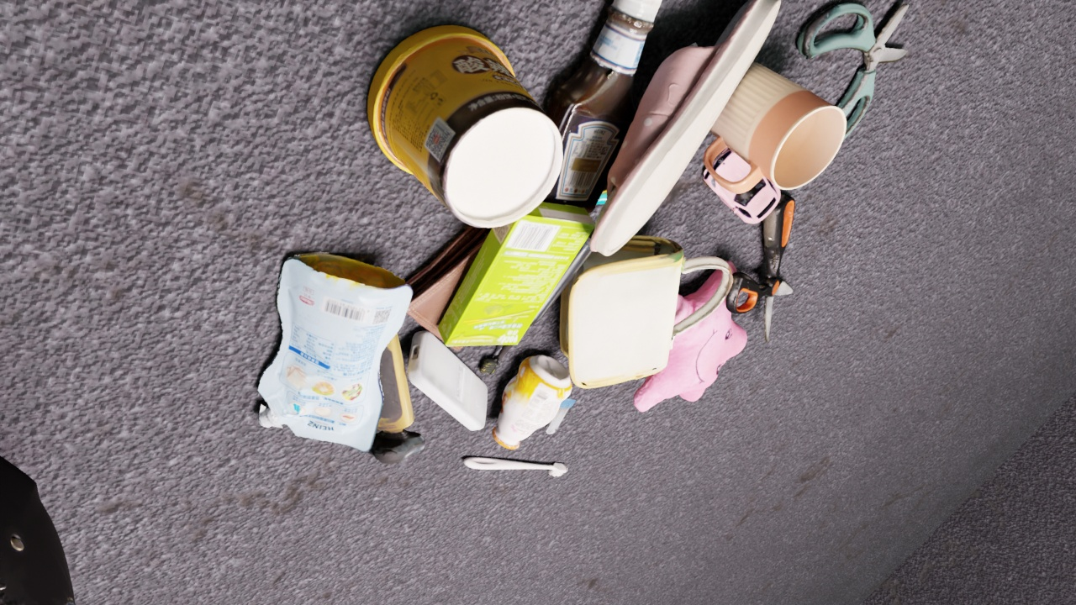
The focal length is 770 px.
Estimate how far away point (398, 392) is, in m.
0.703
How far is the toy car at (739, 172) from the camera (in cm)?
82.2
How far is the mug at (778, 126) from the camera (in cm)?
72.3
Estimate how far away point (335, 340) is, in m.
0.652
